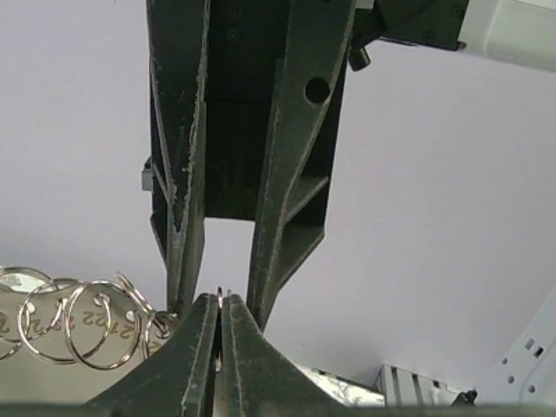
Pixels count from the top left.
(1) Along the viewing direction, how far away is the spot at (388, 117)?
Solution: About 69.6 centimeters.
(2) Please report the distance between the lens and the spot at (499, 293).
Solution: About 73.5 centimeters.
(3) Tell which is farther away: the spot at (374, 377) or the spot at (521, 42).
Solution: The spot at (374, 377).
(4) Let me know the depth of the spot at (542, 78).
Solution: About 66.8 centimeters.
